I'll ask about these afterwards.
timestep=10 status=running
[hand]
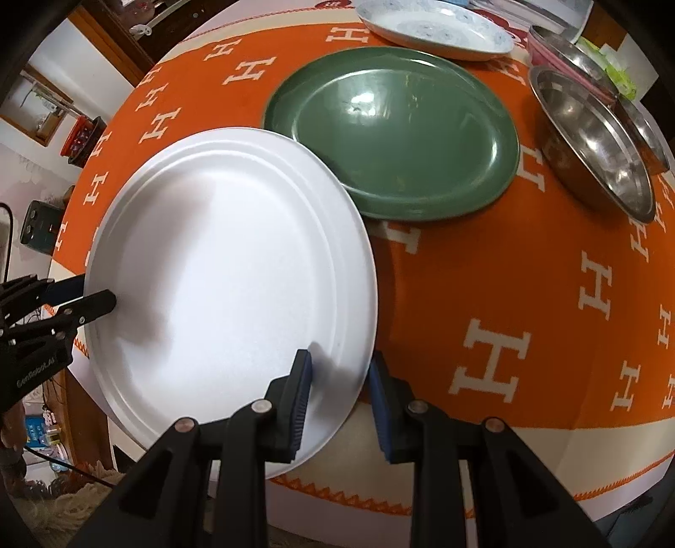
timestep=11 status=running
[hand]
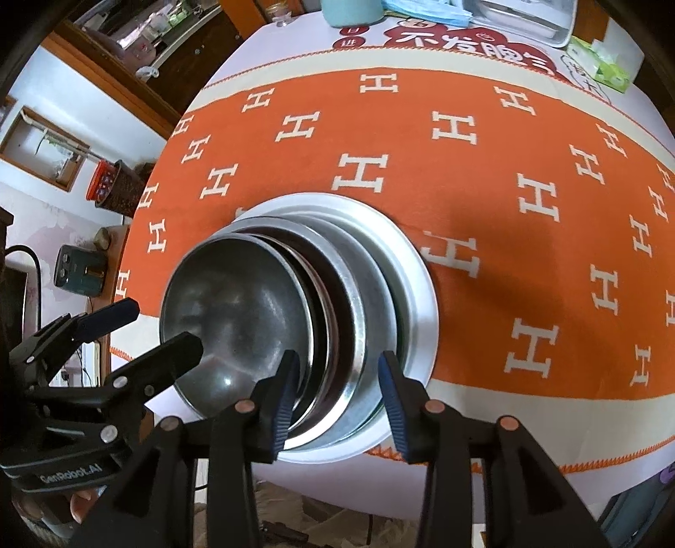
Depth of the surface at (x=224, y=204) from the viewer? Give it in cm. 25.8
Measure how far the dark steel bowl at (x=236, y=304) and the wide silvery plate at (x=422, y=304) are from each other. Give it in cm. 12.0
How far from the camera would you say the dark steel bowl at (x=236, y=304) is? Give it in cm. 14.0
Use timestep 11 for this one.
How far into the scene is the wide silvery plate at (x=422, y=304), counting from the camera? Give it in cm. 17.1
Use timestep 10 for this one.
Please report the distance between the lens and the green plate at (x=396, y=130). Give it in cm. 14.7
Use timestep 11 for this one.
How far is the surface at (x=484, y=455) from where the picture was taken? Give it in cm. 6.0
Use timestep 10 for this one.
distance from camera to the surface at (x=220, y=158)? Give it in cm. 13.7
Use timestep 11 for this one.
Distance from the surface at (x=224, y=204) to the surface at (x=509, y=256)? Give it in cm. 28.9
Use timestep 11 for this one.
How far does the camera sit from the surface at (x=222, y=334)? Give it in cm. 14.3
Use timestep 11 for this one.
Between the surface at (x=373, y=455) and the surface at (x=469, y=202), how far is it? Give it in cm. 22.6
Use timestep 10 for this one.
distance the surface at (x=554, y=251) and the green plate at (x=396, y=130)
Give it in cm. 13.6
